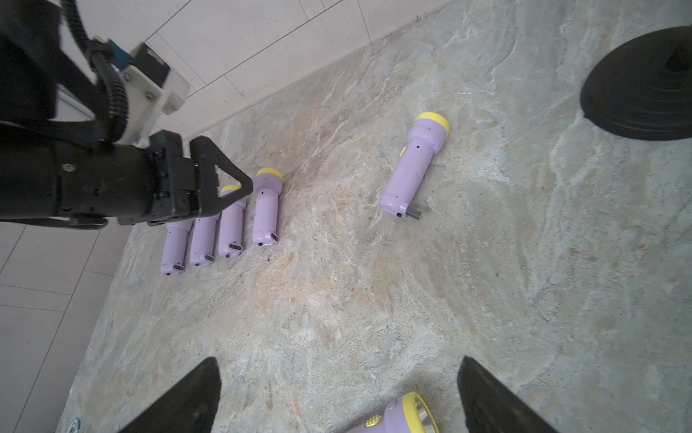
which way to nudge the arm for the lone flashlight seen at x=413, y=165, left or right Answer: right
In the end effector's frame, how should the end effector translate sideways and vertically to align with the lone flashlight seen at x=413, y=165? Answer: right by 9 cm and up by 2 cm
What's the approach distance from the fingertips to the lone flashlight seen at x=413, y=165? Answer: 24 cm
